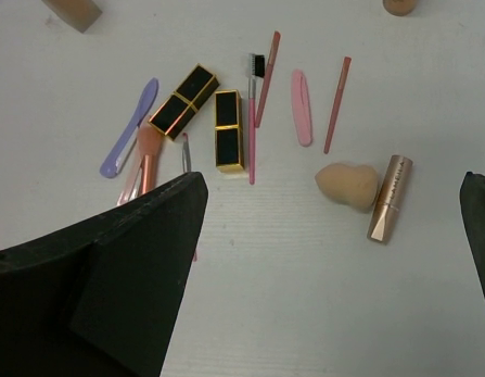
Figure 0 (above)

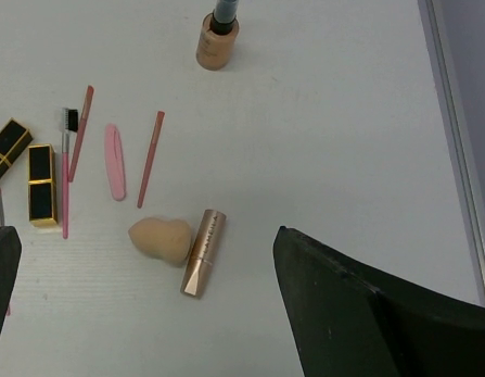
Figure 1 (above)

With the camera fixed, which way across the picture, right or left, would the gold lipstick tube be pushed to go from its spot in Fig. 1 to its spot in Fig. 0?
right

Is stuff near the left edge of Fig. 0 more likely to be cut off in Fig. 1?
yes

